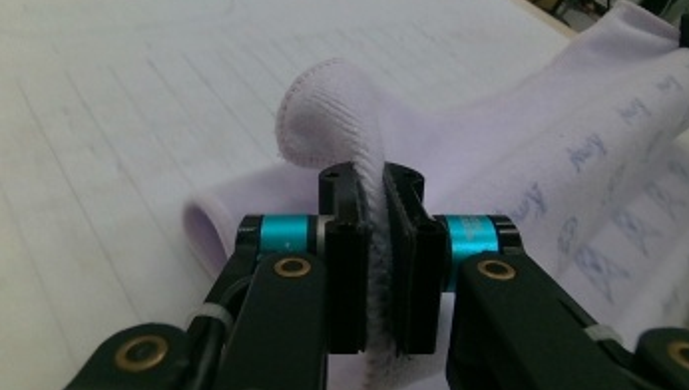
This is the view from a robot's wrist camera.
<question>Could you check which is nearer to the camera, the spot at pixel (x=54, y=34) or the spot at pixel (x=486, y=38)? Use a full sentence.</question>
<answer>In the comparison between the spot at pixel (x=54, y=34) and the spot at pixel (x=486, y=38), the closer to the camera is the spot at pixel (x=54, y=34).</answer>
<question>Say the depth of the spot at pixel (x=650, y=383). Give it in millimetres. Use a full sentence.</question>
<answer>The distance between the lens and the spot at pixel (x=650, y=383) is 56 mm.</answer>
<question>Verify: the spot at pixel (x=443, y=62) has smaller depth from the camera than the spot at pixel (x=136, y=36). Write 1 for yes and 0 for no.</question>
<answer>0</answer>
